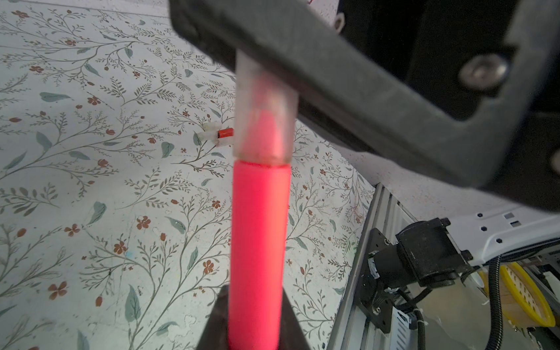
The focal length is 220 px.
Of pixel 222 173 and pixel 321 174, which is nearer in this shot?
pixel 222 173

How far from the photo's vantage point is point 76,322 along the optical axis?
181mm

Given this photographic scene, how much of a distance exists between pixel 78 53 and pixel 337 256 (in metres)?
0.561

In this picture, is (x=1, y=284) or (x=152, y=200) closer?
(x=1, y=284)

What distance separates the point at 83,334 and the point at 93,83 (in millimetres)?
326

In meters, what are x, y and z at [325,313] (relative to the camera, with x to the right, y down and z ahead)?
(0.065, 0.194, 0.348)

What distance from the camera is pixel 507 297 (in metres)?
0.658

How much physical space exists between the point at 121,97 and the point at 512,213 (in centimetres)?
58.1

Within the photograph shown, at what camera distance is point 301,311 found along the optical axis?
1.065ft

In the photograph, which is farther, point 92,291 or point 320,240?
point 320,240

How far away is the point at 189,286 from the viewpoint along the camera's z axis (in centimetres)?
25.3

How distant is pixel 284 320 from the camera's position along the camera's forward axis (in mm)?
73

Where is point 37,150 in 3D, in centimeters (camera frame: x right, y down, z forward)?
(-28.6, -2.7, 22.7)

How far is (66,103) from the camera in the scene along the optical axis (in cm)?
27.6

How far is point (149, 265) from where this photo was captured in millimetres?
239

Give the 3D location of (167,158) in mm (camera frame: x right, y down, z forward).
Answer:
(-176, -24, 325)

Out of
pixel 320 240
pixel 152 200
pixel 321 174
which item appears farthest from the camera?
pixel 321 174

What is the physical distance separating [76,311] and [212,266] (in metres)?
0.137

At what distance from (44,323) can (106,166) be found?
0.165 meters

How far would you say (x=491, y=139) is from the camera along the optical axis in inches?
2.23

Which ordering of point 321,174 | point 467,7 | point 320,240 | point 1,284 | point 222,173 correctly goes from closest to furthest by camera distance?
point 467,7
point 1,284
point 222,173
point 320,240
point 321,174

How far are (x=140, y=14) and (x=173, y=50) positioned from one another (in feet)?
0.454

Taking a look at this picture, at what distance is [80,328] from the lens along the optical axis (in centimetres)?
18.1
